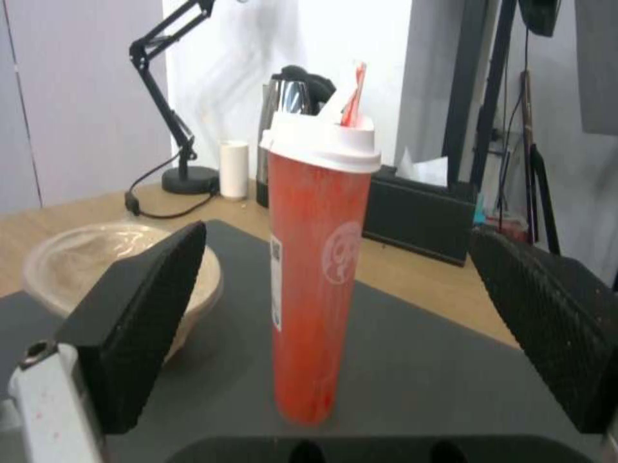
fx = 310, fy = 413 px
spatial distance the surface at (550, 372) to the surface at (351, 360): 27.4 centimetres
the surface at (259, 98)/the surface at (584, 218) farther from lens: The surface at (584, 218)
farther of the surface at (231, 373) and the surface at (459, 338): The surface at (459, 338)
farther from lens, the surface at (351, 360) or the surface at (123, 54): The surface at (123, 54)
estimated 3D distance, the surface at (259, 98) to the surface at (231, 373): 70.5 centimetres
